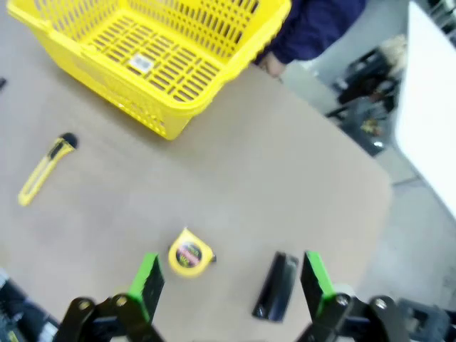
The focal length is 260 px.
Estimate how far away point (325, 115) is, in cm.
153.6
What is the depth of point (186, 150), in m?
0.41
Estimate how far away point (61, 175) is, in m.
0.35
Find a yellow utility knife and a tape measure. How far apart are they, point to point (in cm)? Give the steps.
Yellow utility knife: pixel (65, 144), depth ≈ 35.5 cm
Tape measure: pixel (190, 256), depth ≈ 36.2 cm
Difference in the image plane ≈ 26.5 cm
Depth difference = 36.2 − 35.5 = 0.7 cm
Total distance = √(difference in the image plane² + depth difference²) = √(26.5² + 0.7²) = 26.5 cm
